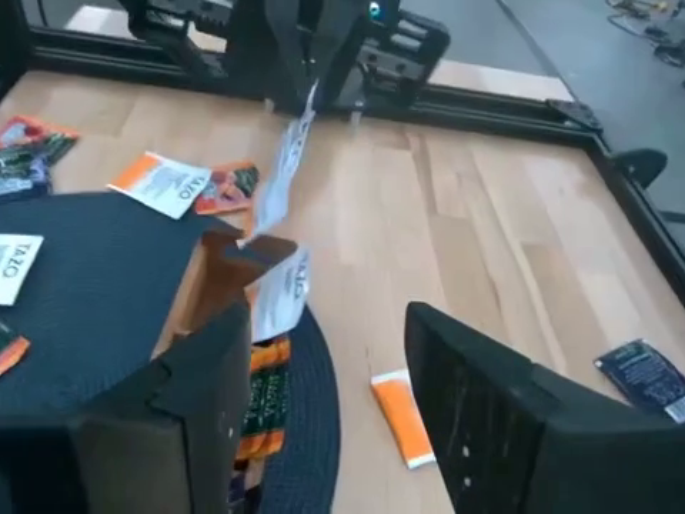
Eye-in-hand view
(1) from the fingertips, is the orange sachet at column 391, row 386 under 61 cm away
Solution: Yep.
